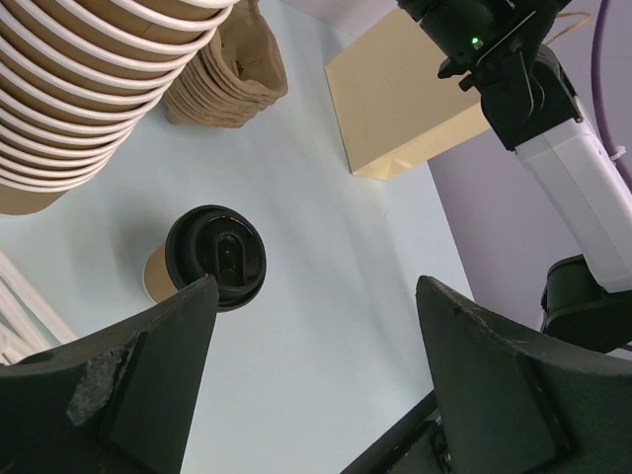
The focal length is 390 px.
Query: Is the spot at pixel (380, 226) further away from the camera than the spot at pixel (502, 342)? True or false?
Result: true
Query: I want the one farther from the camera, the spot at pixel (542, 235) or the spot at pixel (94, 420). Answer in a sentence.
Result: Between the spot at pixel (542, 235) and the spot at pixel (94, 420), the greater distance from the camera belongs to the spot at pixel (542, 235).
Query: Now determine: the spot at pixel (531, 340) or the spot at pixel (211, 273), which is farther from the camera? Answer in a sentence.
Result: Ranking the spot at pixel (531, 340) and the spot at pixel (211, 273) by depth, the farther comes out as the spot at pixel (211, 273).
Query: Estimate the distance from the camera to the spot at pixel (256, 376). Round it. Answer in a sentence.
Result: In this image, the depth of the spot at pixel (256, 376) is roughly 0.41 m.
